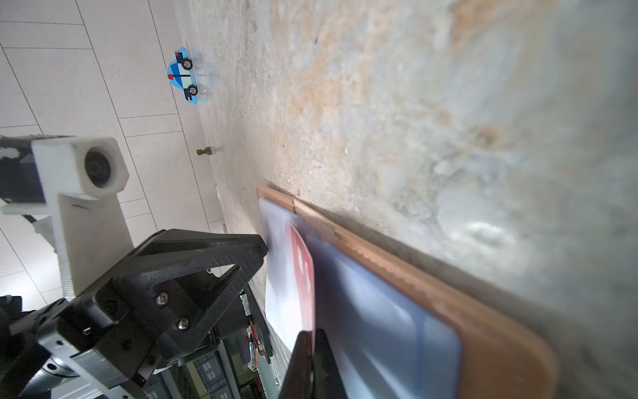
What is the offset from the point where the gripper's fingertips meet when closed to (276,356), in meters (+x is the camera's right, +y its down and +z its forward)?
(-0.043, 0.136, 0.222)

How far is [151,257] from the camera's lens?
14.1cm

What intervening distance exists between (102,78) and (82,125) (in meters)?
0.104

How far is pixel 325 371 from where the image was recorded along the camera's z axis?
2.72 inches

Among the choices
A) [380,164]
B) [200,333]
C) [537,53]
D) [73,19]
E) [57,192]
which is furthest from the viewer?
[73,19]

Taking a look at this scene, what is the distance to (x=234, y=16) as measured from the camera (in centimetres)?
13.8

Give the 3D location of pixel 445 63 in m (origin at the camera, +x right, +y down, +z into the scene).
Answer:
(0.025, -0.026, 0.041)

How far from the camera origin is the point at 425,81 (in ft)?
0.148

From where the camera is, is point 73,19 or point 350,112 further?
point 73,19

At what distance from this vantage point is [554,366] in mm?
37

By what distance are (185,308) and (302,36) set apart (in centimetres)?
15.9

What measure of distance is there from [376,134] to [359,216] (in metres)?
0.026

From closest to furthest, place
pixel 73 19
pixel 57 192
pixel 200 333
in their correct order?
1. pixel 57 192
2. pixel 200 333
3. pixel 73 19

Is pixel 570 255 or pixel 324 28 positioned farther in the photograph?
pixel 324 28

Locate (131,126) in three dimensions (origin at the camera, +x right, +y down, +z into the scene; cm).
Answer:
(-41.4, -19.4, 52.3)

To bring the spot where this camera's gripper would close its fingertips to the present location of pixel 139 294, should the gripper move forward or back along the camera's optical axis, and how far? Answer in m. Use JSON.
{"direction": "forward", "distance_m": 0.038}

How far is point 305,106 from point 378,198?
0.049 metres

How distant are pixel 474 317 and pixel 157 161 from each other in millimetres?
676

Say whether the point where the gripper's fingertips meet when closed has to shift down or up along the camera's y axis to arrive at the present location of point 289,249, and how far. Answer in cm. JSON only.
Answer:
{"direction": "up", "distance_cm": 3.1}

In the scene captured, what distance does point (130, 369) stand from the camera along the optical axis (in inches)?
4.99

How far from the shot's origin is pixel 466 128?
0.134 ft

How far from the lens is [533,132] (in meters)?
0.033

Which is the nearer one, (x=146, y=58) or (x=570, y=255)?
(x=570, y=255)

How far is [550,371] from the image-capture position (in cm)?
3.7

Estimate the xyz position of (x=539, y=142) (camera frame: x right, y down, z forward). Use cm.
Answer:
(3.4, -1.0, 3.3)

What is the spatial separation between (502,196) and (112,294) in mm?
176

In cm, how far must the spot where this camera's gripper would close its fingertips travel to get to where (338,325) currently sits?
1.7
